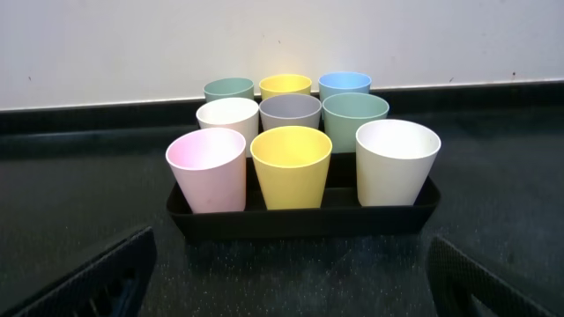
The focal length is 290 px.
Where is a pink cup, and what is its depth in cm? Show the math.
Position in the image: (206, 152)
Edge pixels: (205, 129), (205, 212)
Size in pixels = 212 − 129 = 83 px
Physical size ≈ 9.0 cm
Distance = focal length × physical size / size in pixels = 290 × 9.0 / 83 = 31.4 cm
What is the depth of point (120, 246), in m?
0.08
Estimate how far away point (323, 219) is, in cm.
27.2
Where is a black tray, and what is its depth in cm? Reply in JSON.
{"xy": [341, 219], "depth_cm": 27.2}
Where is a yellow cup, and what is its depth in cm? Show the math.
Position in the image: (291, 149)
Edge pixels: (291, 126), (291, 208)
Size in pixels = 208 − 126 = 82 px
Physical size ≈ 8.2 cm
Distance = focal length × physical size / size in pixels = 290 × 8.2 / 82 = 29.0 cm
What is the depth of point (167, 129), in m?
0.52
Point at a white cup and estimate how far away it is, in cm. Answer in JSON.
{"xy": [398, 144], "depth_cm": 30.1}
